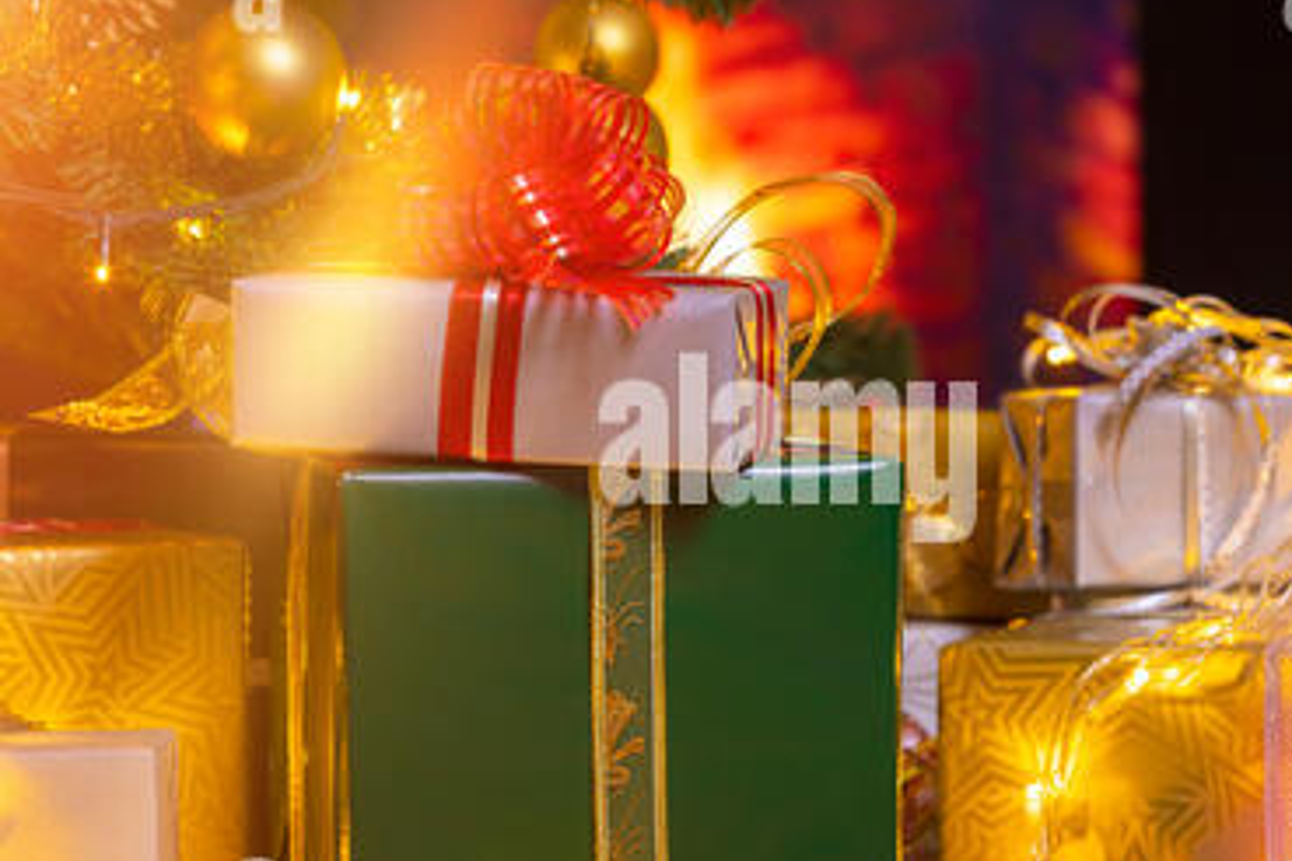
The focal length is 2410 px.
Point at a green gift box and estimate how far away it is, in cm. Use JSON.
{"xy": [600, 726], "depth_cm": 94.2}
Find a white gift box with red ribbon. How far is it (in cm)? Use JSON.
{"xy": [505, 372], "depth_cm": 92.5}
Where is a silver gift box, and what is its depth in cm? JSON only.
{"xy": [1153, 484], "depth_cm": 117.4}
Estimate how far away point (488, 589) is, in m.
0.94
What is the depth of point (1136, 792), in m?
1.05
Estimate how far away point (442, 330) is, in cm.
92.9
